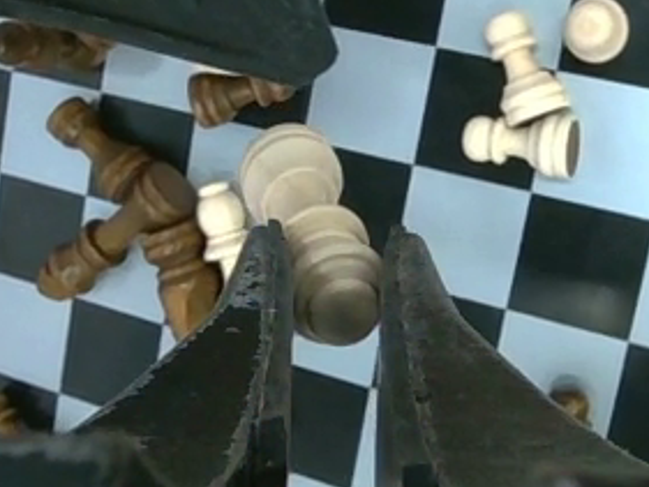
the spot at (227, 402) depth (centimeters)	8.6
the spot at (396, 160) depth (centimeters)	26.5
the spot at (405, 335) depth (centimeters)	10.4
the spot at (638, 169) depth (centimeters)	24.4
the spot at (160, 432) depth (centimeters)	7.9
the spot at (532, 298) depth (centimeters)	26.0
the spot at (58, 176) z distance from camera (centimeters)	30.2
